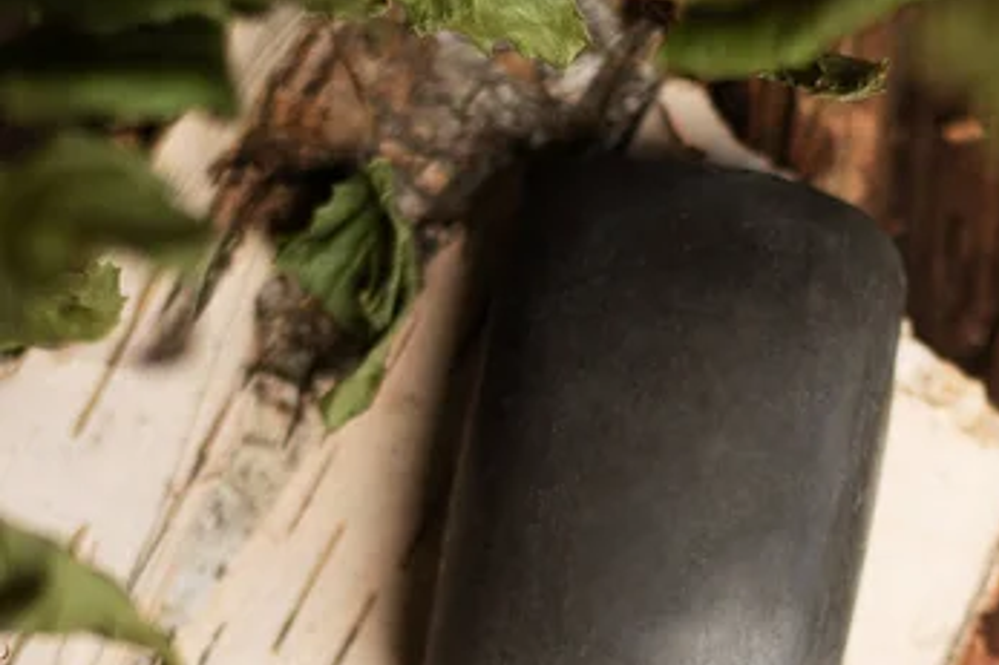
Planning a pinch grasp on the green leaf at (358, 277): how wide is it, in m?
0.017 m
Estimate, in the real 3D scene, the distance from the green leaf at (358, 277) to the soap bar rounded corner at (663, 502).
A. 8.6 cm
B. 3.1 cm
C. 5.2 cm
C.
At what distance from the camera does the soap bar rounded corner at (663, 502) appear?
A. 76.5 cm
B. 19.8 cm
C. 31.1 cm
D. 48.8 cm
C.
